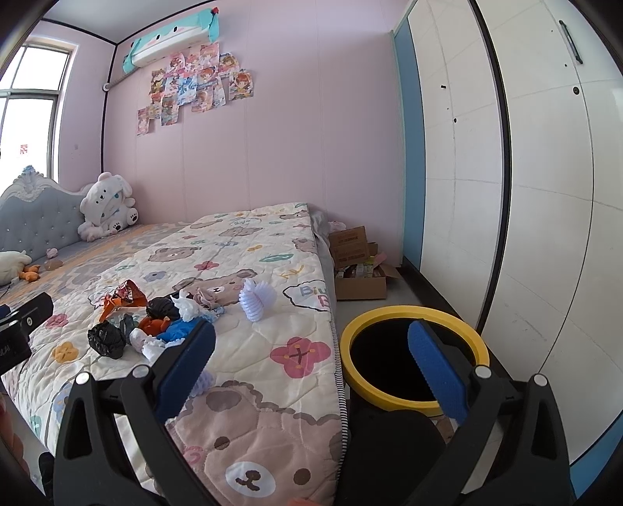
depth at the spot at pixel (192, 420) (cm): 18.6
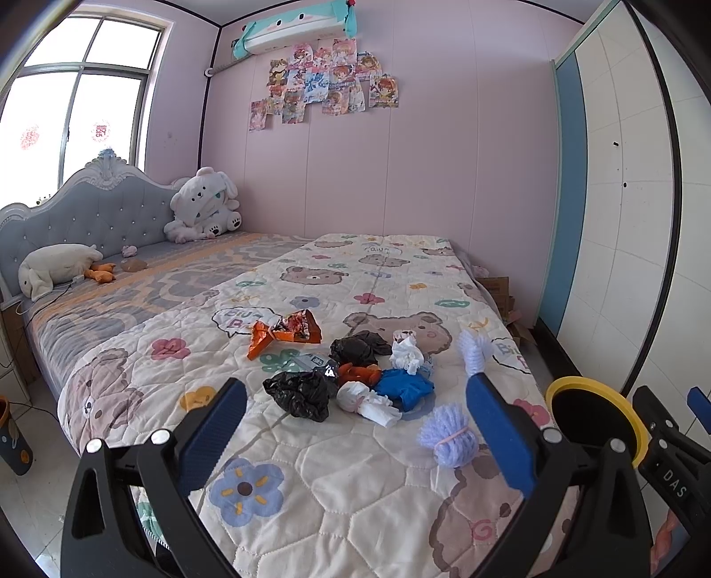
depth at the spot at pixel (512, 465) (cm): 6.5
